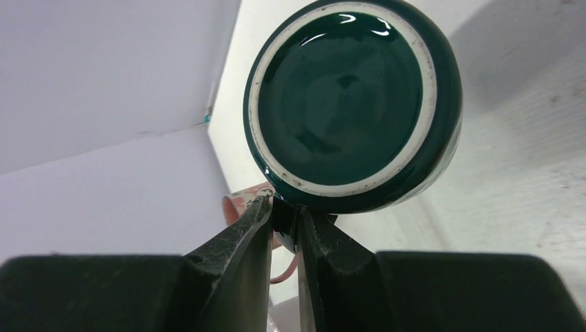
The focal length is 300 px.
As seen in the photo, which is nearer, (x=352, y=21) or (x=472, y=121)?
(x=352, y=21)

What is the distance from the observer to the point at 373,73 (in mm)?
109

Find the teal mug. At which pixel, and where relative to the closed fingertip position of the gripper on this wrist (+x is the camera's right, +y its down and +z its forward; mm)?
[346, 90], offset (24, -46, -36)

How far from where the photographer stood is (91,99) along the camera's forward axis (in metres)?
0.59

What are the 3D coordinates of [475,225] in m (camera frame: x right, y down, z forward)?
(0.137, 0.045, 0.222)

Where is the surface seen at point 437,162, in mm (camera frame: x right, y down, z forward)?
(49, -1, 100)

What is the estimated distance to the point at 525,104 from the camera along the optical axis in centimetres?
17.2

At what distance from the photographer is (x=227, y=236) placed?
91 mm

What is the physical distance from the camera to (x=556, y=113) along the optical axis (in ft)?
0.53

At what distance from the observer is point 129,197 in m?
0.79

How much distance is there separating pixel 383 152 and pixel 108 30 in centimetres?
51.0

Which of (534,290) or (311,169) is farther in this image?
(311,169)

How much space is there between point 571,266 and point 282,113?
0.19 m

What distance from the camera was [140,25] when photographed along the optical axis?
0.47 metres

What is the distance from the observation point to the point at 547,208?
0.580ft

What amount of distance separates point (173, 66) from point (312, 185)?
1.913 feet

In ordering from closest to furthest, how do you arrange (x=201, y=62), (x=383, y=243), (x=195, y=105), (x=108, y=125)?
1. (x=383, y=243)
2. (x=201, y=62)
3. (x=108, y=125)
4. (x=195, y=105)

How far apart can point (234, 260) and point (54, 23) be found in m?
0.51
